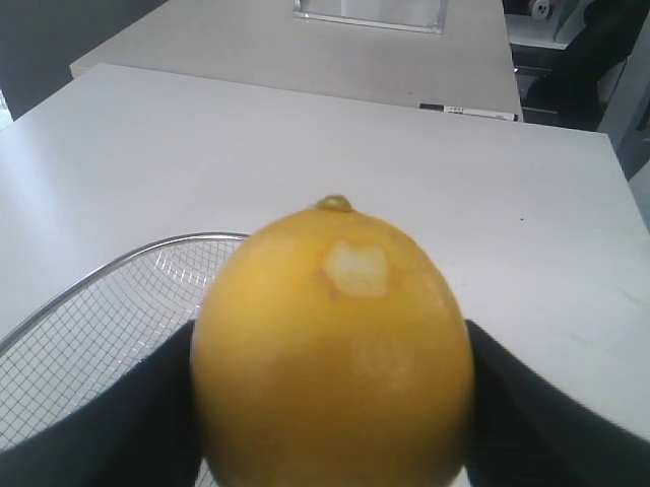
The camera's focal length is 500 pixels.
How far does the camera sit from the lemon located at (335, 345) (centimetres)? 7.9cm.
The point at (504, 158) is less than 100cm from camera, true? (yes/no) Yes.
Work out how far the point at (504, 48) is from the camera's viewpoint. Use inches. 37.5in.
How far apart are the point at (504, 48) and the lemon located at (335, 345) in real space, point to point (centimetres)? 99.9cm.
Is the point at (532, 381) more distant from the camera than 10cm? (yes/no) No.
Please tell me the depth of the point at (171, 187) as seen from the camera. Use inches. 22.4in.
